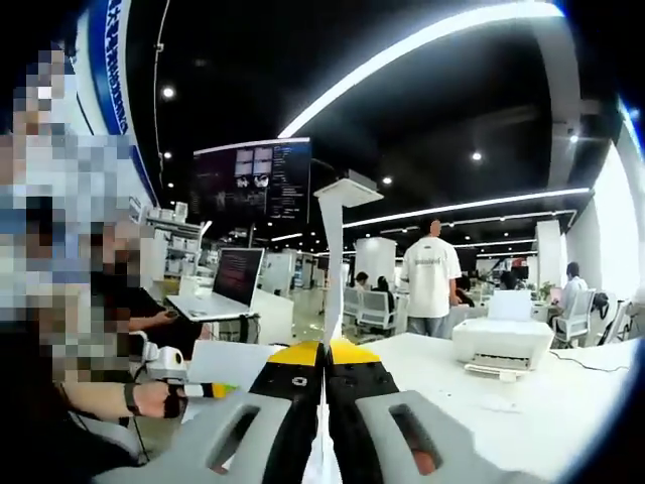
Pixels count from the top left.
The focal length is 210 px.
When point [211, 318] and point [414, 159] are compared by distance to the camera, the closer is point [211, 318].
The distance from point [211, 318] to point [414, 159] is 10.4 ft.
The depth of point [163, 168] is 11.1 ft.
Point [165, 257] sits 11.5 ft from the camera.
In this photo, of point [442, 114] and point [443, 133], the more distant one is point [443, 133].
